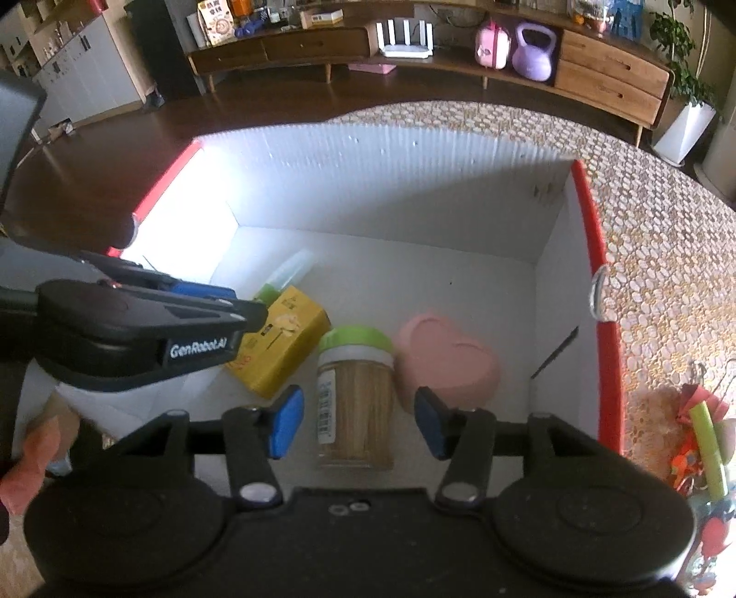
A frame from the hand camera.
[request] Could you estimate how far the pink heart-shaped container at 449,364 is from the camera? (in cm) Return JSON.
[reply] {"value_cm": 19.7}
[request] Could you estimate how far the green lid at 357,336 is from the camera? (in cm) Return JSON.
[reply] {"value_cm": 18.9}
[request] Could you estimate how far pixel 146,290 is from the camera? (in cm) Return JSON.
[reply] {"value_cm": 11.5}
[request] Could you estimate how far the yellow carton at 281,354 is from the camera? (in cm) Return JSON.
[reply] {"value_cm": 20.3}
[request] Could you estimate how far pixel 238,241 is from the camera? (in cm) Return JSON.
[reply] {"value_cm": 29.7}
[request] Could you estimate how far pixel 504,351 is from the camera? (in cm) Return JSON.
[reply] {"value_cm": 21.8}
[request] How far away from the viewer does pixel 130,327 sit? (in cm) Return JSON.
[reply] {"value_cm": 7.5}
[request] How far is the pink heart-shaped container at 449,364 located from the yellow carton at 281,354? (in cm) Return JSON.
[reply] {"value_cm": 10.0}
